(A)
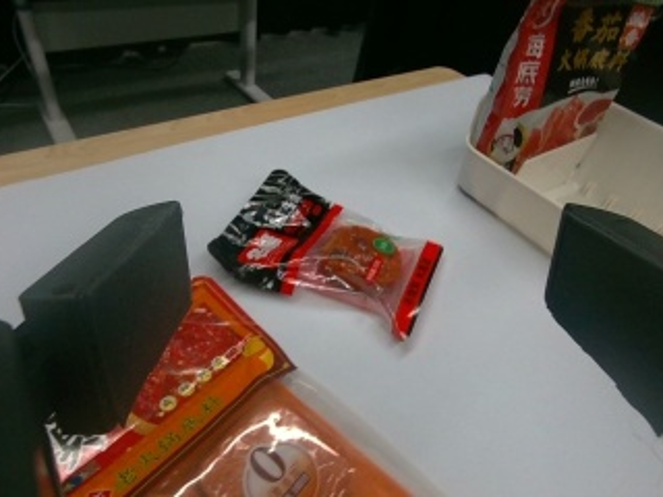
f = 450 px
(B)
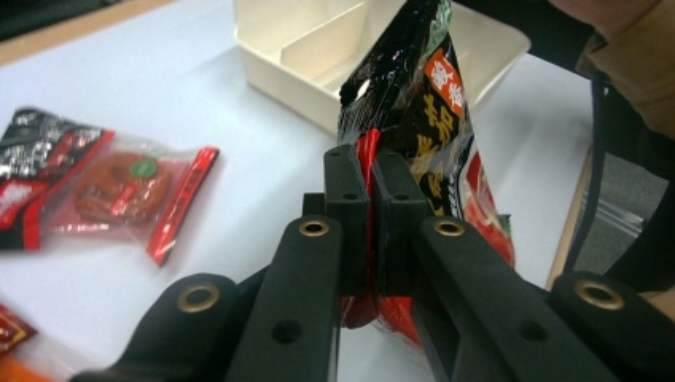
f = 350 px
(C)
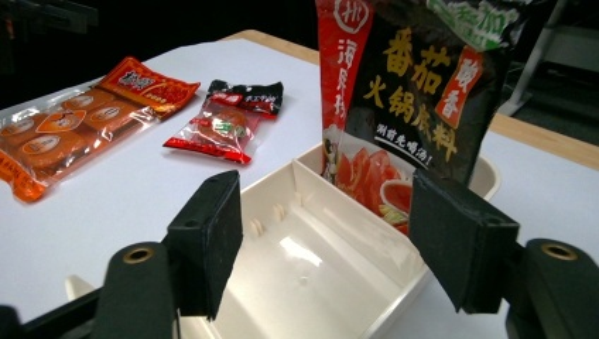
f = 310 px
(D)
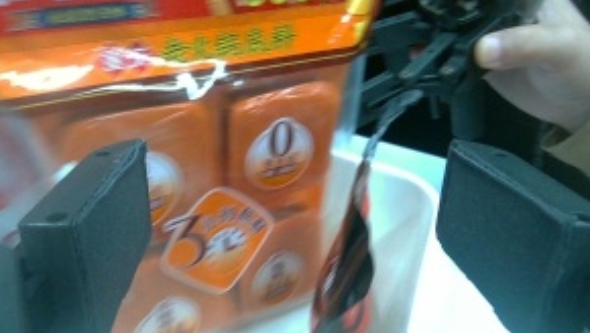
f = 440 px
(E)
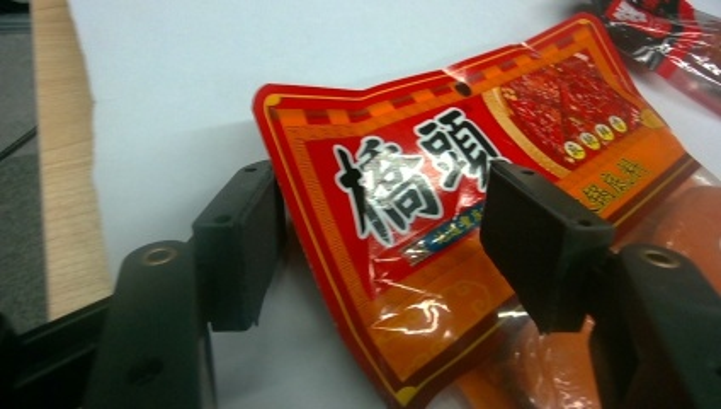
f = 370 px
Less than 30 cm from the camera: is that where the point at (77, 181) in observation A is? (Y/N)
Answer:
N.
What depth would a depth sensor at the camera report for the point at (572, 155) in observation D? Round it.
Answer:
35 cm.
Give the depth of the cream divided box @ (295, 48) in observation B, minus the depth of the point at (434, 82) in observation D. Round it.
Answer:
4 cm.
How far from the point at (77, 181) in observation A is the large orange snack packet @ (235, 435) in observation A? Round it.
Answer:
27 cm.
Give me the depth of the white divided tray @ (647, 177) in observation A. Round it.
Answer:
41 cm.
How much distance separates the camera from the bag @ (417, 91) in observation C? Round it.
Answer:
16 cm.
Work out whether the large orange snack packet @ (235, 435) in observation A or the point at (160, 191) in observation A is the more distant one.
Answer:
The point at (160, 191) in observation A.
